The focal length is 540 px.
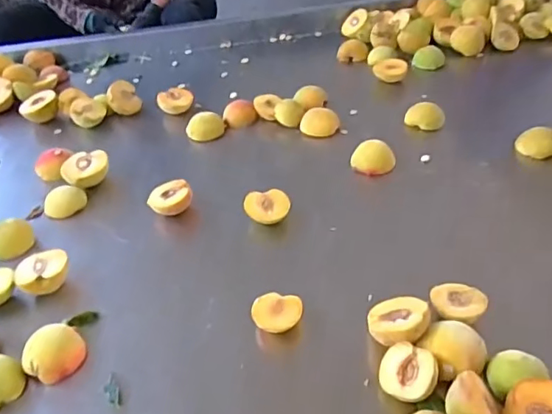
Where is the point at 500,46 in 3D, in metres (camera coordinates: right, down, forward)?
(0.431, -0.310, 1.039)

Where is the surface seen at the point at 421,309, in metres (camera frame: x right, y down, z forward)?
(0.148, 0.104, 0.547)

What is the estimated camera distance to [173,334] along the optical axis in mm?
595

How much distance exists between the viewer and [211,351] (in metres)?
0.578

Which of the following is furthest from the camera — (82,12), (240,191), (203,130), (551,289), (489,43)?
(82,12)

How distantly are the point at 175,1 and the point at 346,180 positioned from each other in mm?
760

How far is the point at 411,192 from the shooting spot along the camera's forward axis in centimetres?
73.7

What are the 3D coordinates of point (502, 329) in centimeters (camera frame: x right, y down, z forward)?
(28.6, 15.5, 68.1)

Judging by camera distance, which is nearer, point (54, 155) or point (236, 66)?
point (54, 155)

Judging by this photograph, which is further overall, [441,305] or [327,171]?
[327,171]

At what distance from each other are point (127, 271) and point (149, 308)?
0.077 metres

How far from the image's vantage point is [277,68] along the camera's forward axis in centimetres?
108.6

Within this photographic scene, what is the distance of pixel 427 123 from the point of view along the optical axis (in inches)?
34.08

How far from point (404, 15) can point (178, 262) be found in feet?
2.475

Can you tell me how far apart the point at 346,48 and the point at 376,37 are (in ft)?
0.208

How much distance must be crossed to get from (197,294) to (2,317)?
235mm

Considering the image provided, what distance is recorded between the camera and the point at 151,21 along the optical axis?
4.249 ft

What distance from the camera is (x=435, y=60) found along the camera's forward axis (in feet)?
3.387

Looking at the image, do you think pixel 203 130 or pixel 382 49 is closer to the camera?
pixel 203 130

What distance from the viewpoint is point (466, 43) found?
3.455ft

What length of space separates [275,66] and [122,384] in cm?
73.4

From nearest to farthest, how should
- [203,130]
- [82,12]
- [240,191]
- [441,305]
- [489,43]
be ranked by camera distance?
1. [441,305]
2. [240,191]
3. [203,130]
4. [489,43]
5. [82,12]

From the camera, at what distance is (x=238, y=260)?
68.3 cm
